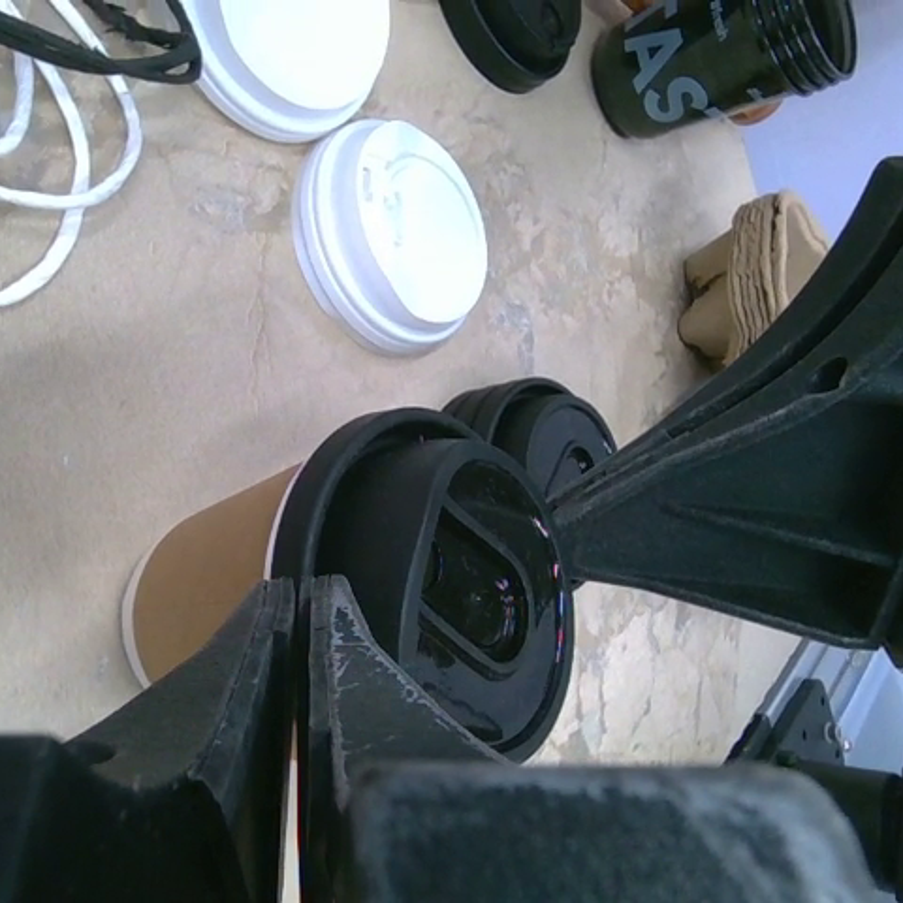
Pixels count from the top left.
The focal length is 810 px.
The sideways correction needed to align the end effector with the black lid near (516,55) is 9 cm to the right.
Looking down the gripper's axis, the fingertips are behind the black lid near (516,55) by 31 cm.
